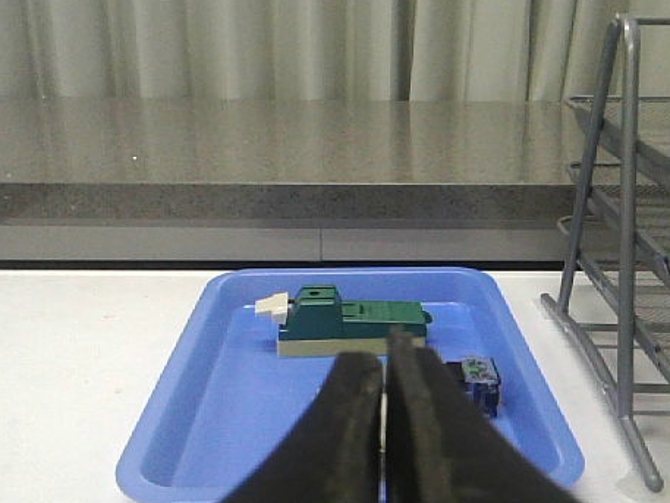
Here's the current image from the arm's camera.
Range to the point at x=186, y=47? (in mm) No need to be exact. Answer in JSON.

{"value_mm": 1338}

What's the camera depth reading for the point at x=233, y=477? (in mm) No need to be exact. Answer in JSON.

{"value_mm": 443}

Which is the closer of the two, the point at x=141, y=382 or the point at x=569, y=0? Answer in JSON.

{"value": "point at x=141, y=382"}

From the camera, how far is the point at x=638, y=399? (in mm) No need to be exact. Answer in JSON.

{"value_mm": 509}

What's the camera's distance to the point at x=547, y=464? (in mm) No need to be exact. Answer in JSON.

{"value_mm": 417}

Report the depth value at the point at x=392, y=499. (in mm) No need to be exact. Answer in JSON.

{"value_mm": 107}

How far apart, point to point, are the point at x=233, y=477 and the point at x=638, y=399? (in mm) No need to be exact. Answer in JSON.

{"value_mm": 287}

